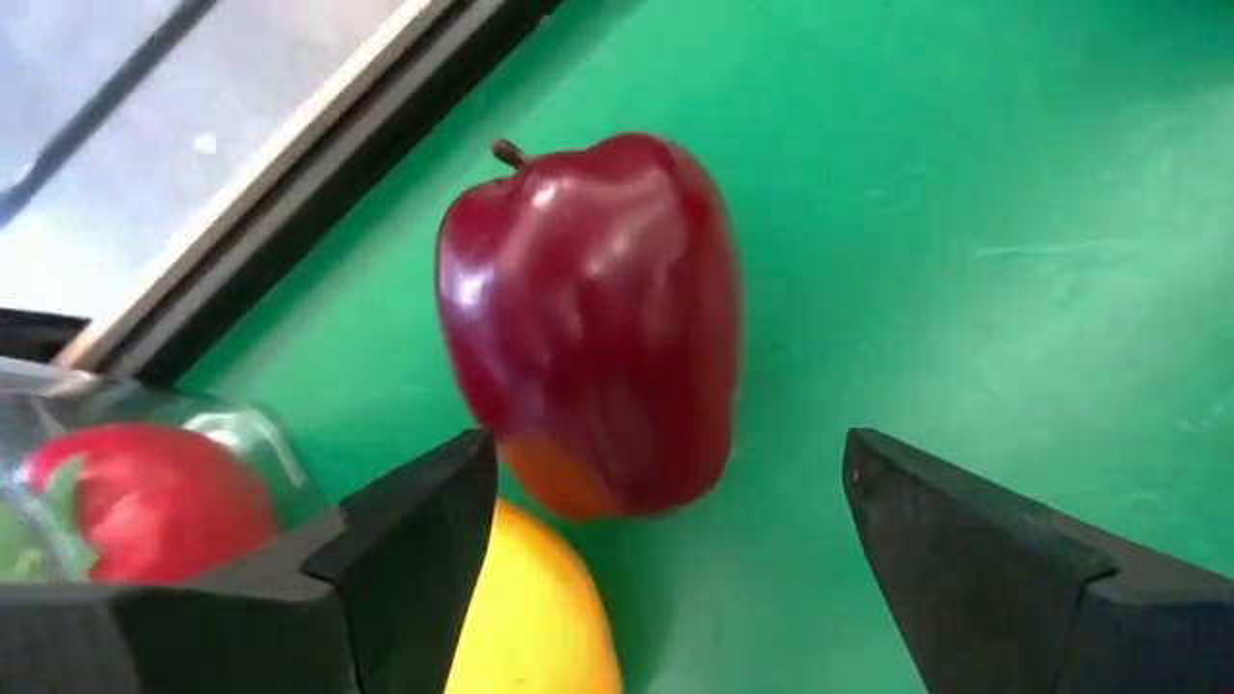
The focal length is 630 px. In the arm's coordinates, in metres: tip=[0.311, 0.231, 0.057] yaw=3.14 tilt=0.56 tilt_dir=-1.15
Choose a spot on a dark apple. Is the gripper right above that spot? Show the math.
Dark apple: at (592, 317)
Where the gripper would land: (689, 461)
Error right in the image ~ -0.012 m
Error up in the image ~ 0.024 m
Image right, in the arm's axes = (cos(yaw), sin(yaw)) = (cos(3.14), sin(3.14)) = (-1.000, 0.002)
Image up, in the arm's axes = (-sin(yaw), cos(yaw)) = (-0.002, -1.000)
Move = error right * image right + error up * image up = -0.012 * (-1.000, 0.002) + 0.024 * (-0.002, -1.000) = (0.012, -0.024) m
Target = tip + move = (0.311, 0.231) + (0.012, -0.024) = (0.323, 0.207) m
Length of the move = sqrt(0.012**2 + (-0.024)**2) = 0.027 m
Lined up (within 0.02 m)? 0.027 >= 0.02, so no
